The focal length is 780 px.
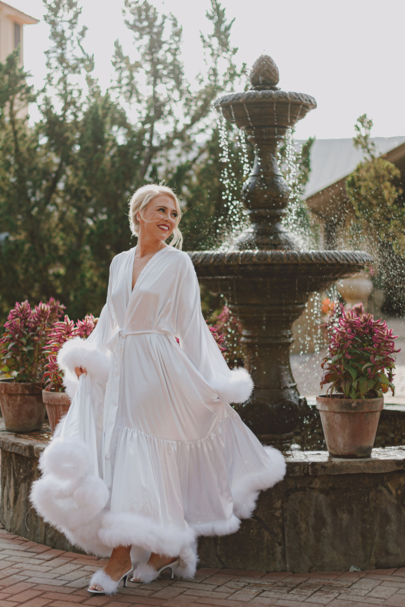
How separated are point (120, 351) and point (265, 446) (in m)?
0.90

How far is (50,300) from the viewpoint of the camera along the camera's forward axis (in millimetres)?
6030

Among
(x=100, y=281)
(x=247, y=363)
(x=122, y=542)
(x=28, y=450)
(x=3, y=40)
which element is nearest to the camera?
(x=122, y=542)

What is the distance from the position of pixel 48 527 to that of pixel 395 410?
8.59 feet

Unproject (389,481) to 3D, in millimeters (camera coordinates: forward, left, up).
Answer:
(4078, -968, -920)

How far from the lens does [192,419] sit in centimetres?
380

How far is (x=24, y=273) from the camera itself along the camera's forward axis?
31.5ft

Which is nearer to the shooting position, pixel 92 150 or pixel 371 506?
pixel 371 506

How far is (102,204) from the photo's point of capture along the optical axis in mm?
9589

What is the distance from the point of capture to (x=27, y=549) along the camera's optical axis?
4.43 meters

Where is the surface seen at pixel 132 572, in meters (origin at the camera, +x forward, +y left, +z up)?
(3.86, 0.34, -1.32)

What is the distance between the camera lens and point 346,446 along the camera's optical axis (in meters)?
4.09

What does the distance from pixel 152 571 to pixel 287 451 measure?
1371mm

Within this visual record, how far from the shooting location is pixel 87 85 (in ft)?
33.8

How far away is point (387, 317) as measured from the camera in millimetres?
15791

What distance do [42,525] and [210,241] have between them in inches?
217

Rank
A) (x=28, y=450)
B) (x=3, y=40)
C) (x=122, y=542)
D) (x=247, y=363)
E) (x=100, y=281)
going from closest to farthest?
1. (x=122, y=542)
2. (x=28, y=450)
3. (x=247, y=363)
4. (x=100, y=281)
5. (x=3, y=40)

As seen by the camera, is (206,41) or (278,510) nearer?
(278,510)

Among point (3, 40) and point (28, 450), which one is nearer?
point (28, 450)

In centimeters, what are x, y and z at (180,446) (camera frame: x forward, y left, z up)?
(378, 11, -69)

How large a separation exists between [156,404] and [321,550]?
1173 millimetres

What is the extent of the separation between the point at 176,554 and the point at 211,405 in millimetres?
712

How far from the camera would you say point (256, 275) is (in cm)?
512
